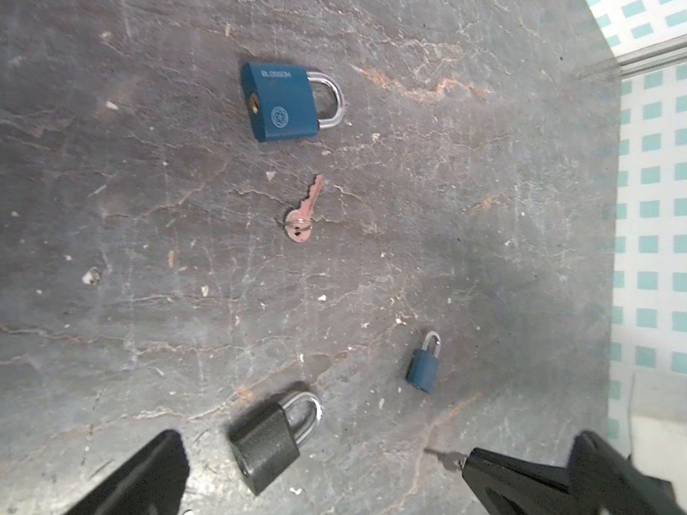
### Would shifting the gripper to the left, as the camera sees it, shrink its sideways misalignment with the small key at (444, 456)? Answer in JSON.
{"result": "no"}

### Sliding the small key at (444, 456) away from the dark grey padlock at (269, 449)? Push it right or left, as the camera sees it? Answer in JSON.
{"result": "right"}

### If the dark grey padlock at (269, 449) is nudged a bit to the right in the camera view, does the horizontal gap between it and the small blue padlock at (421, 367) shrink? Answer in JSON.
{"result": "yes"}

### If the coppery key at (306, 204) tows the small blue padlock at (421, 367) behind it, which way is the pair heading in the image, right or left? Answer in JSON.
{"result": "left"}

